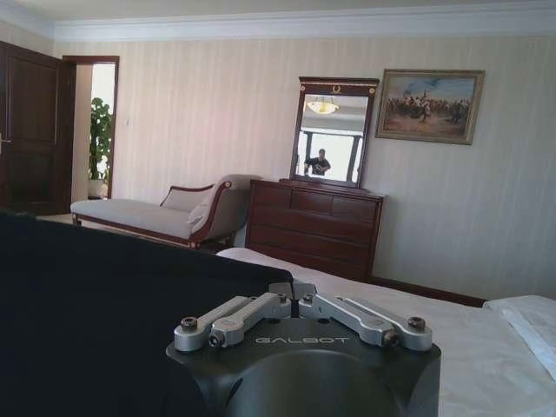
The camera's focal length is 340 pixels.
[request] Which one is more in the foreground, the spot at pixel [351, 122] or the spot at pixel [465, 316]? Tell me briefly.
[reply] The spot at pixel [465, 316] is in front.
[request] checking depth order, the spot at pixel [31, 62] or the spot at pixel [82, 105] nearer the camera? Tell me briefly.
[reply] That would be the spot at pixel [31, 62].
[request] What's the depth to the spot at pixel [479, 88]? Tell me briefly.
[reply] Around 2.84m.
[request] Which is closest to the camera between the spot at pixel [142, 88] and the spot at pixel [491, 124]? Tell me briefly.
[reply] The spot at pixel [491, 124] is closer to the camera.
